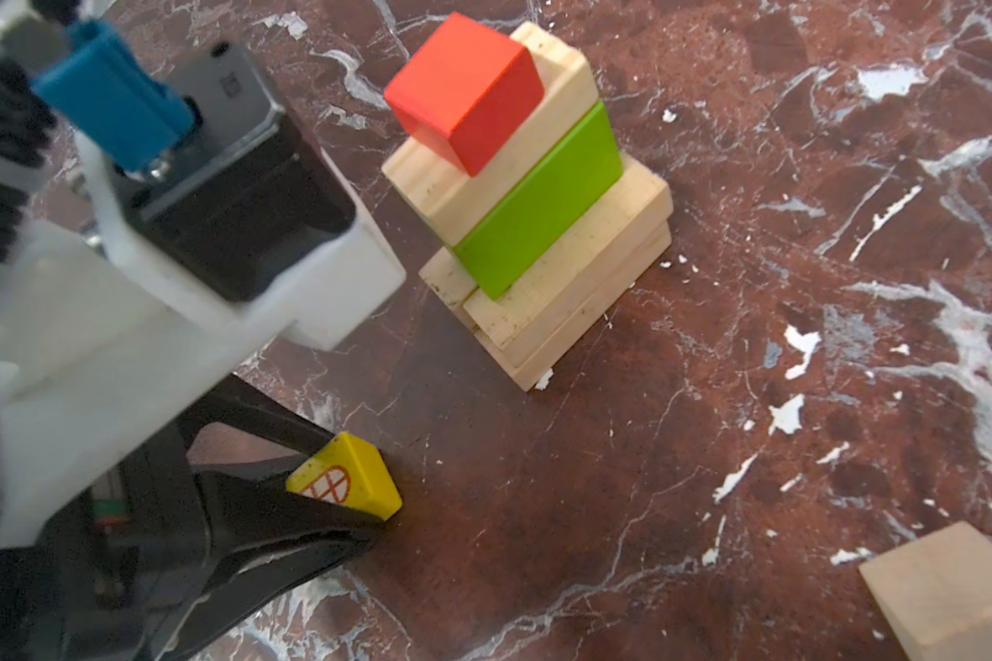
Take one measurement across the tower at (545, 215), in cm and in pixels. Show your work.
Physical span ≈ 9.6 cm
Endpoints: (408, 63), (619, 297)
Apparent span = √((619 − 408)² + (297 − 63)²) = 315 px
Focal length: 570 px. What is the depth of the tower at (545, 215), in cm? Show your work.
Distance from the camera = focal length × physical span ÷ apparent span = 570 × 9.6 ÷ 315 = 17.4 cm
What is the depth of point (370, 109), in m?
0.30
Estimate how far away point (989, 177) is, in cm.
18.1
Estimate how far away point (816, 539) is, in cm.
16.2
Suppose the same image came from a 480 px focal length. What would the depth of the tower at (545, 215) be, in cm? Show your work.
Distance from the camera = focal length × physical span ÷ apparent span = 480 × 9.6 ÷ 315 = 14.6 cm
